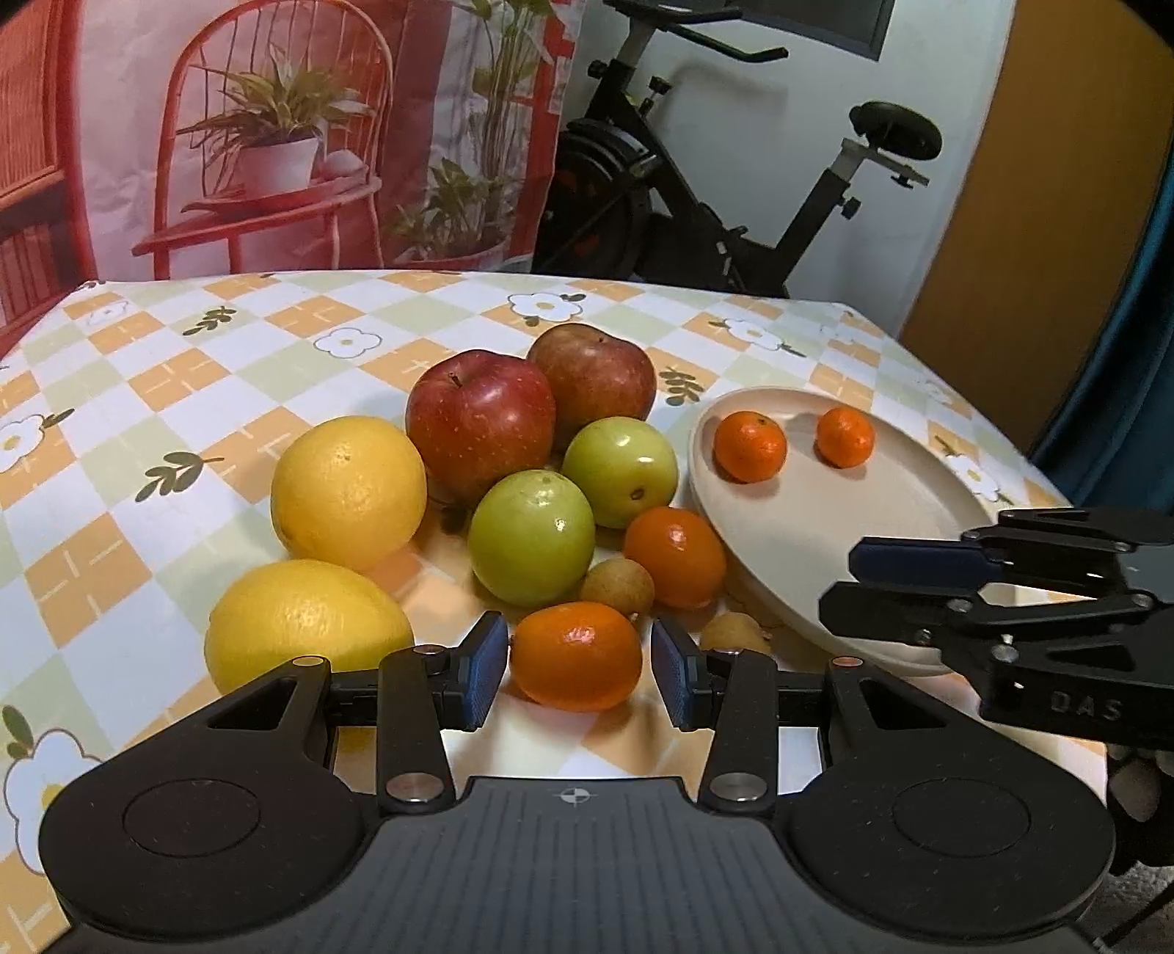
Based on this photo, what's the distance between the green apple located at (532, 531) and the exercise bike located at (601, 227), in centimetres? 130.1 centimetres.
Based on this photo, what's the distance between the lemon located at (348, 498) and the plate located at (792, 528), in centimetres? 20.3 centimetres.
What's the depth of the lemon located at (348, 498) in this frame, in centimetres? 16.7 centimetres.
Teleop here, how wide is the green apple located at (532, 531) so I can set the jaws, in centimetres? 4.3 centimetres.
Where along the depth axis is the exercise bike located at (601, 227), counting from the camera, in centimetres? 127.9 centimetres.
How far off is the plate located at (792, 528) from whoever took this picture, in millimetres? 258 millimetres.
